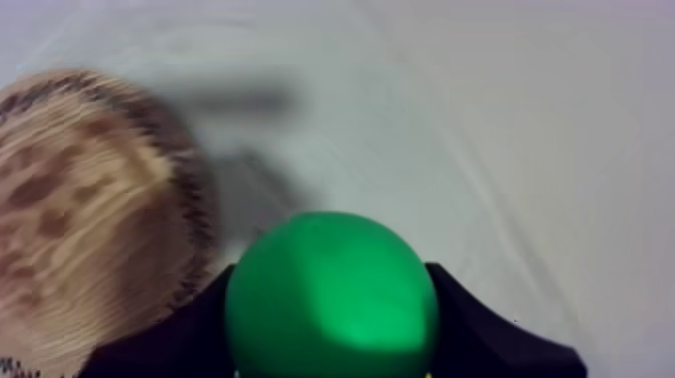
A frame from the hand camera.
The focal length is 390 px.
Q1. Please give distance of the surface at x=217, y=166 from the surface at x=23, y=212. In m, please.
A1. Around 0.197 metres.

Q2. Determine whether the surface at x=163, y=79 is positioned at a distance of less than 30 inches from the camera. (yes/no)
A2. yes

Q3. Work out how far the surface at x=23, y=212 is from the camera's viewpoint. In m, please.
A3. About 0.264 metres from the camera.

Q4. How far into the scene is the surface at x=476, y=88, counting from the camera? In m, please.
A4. About 0.397 metres.

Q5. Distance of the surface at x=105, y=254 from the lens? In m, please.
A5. It's about 0.294 metres away.

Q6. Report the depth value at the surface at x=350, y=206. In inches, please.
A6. It's about 15.4 inches away.

